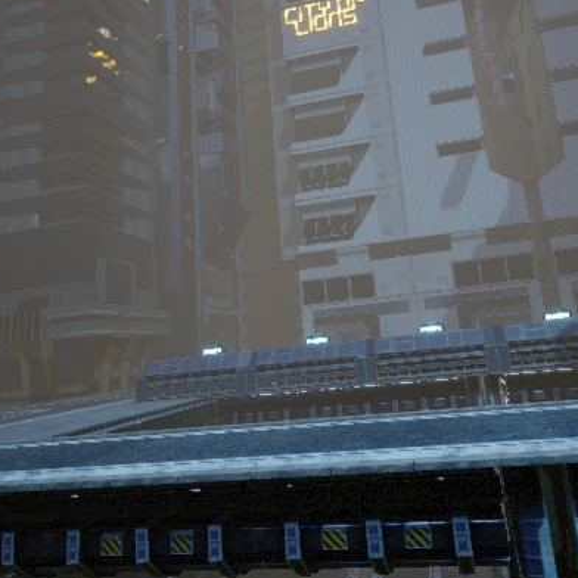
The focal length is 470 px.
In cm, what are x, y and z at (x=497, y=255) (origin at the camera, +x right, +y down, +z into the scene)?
(2081, -336, 4428)

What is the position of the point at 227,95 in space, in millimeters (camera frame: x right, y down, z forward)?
(-6564, -21819, 52269)

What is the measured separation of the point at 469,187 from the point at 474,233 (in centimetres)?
486

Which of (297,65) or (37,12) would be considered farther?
(297,65)

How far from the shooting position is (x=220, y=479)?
7.90m

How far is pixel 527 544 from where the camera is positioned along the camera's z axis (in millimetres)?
6938

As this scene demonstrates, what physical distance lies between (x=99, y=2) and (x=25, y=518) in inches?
1880

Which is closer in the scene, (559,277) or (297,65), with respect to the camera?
(559,277)

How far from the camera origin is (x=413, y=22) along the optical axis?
4938 cm

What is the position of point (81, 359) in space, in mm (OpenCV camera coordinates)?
(-15019, 4929, 38309)

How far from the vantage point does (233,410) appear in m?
25.3

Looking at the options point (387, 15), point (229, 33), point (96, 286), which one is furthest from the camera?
point (229, 33)

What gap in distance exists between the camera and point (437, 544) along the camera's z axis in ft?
24.2

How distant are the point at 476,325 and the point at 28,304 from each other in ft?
126

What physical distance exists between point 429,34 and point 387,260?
25942mm

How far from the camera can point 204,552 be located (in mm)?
8611

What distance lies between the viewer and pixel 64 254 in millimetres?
39744

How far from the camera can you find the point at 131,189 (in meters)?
45.3

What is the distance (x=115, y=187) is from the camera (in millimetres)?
44137

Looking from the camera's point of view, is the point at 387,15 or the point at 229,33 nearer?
the point at 387,15

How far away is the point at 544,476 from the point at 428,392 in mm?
12668

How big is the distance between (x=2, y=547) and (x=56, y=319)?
3099cm

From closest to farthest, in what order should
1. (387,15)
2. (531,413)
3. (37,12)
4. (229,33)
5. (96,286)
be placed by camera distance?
(531,413) < (96,286) < (37,12) < (387,15) < (229,33)
